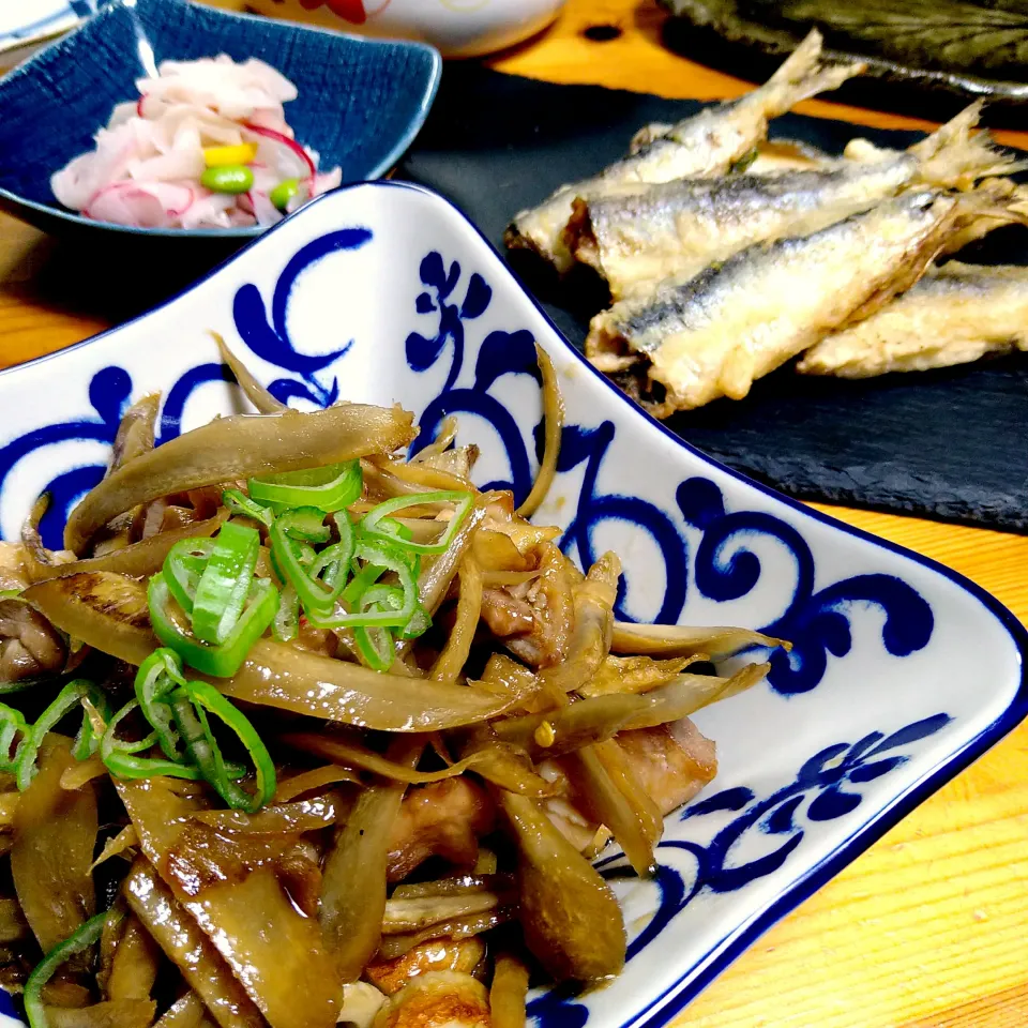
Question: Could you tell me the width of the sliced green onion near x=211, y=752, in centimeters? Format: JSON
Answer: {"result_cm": 1.0}

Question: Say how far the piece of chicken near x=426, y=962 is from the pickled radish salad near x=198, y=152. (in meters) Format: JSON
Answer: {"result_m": 0.239}

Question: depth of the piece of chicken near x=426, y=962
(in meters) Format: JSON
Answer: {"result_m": 0.192}

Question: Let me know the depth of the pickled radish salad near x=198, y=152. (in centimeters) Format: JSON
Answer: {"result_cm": 34.9}

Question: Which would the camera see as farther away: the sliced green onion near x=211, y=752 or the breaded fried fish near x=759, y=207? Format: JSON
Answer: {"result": "breaded fried fish"}

